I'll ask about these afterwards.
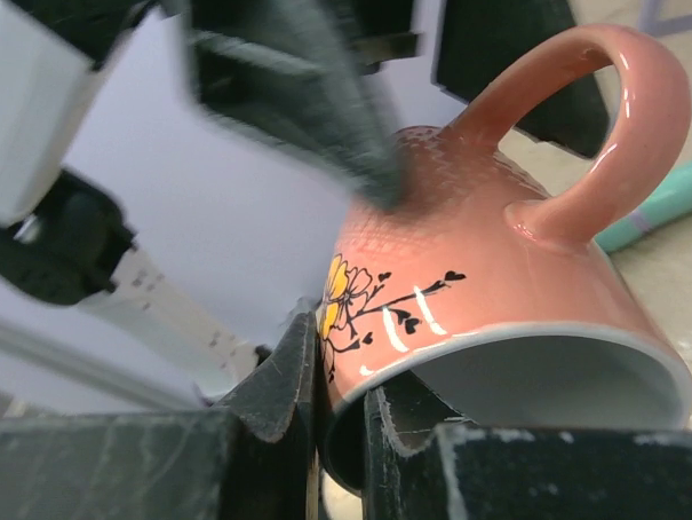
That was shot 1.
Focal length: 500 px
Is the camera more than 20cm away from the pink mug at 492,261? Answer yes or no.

No.

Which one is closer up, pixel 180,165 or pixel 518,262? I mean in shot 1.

pixel 518,262

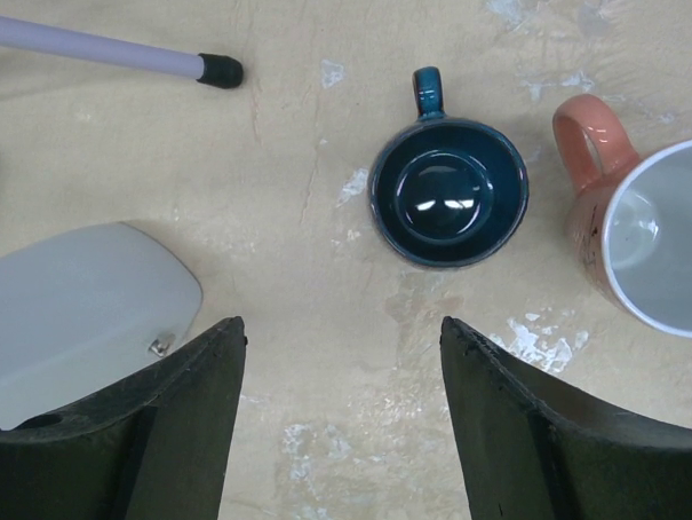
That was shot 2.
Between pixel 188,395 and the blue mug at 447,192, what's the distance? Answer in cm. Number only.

23.7

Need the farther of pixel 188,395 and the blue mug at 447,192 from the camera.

blue mug at 447,192

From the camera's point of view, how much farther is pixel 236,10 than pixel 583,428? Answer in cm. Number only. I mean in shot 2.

24.5

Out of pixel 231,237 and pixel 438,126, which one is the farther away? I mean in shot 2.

pixel 231,237

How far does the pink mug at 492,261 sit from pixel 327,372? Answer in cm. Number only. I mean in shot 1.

4.1

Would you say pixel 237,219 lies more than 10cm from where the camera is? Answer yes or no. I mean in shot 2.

Yes.

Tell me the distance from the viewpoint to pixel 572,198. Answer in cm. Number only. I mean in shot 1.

9.7

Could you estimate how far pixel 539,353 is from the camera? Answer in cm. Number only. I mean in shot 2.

31.0

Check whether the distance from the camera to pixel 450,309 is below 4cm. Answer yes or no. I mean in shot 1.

No.

